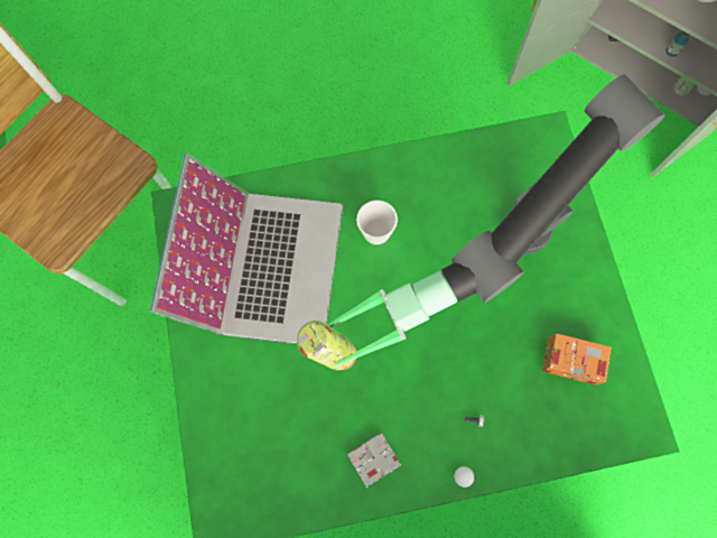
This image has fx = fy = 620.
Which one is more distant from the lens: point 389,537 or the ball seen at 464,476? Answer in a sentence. Point 389,537 is more distant.
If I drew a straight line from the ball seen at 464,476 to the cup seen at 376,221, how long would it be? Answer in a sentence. That's roughly 0.60 metres.
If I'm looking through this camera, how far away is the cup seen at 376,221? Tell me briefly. Roughly 1.46 metres from the viewpoint.
